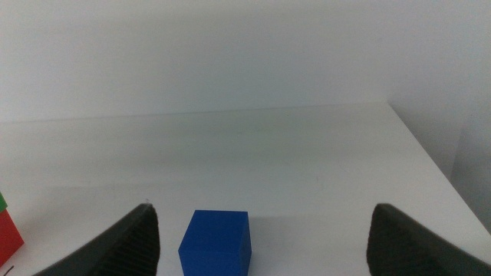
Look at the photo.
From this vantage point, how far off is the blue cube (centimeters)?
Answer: 27.5
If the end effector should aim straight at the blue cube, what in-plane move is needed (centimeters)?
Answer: left by 2.9, down by 10.7
